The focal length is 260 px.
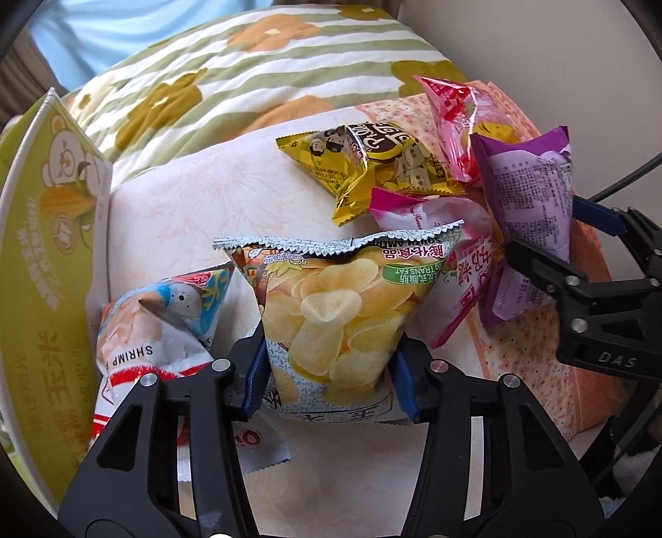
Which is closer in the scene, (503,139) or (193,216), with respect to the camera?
(503,139)

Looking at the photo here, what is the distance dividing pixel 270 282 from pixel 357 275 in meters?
0.032

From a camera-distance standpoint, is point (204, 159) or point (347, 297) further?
point (204, 159)

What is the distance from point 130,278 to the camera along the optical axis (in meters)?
0.140

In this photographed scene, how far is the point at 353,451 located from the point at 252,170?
0.655ft

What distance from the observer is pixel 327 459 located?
0.112m

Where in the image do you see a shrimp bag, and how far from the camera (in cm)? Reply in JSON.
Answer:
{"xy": [157, 331], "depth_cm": 8.1}

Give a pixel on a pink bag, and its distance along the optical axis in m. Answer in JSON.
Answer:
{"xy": [455, 119], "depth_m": 0.136}

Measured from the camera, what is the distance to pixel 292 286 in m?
0.092

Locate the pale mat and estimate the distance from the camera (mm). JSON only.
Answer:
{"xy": [198, 207], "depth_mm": 165}

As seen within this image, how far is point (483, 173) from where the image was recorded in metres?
0.112

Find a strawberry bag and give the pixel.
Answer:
(450, 264)

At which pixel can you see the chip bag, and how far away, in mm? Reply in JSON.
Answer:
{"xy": [331, 306], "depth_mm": 87}

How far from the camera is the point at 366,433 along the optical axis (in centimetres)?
12.0

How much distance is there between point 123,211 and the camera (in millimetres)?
163

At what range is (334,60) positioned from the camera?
0.518 m

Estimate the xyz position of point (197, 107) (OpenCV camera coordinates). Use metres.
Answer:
(-0.292, -0.325, 0.435)

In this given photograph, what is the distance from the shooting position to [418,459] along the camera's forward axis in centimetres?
10.9

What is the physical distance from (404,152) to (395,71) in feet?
1.830

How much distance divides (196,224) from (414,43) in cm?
82.9

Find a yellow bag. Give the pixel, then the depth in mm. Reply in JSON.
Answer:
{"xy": [372, 165], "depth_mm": 123}

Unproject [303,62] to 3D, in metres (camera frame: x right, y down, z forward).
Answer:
(-0.069, -0.488, 0.507)

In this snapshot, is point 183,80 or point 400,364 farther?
point 183,80
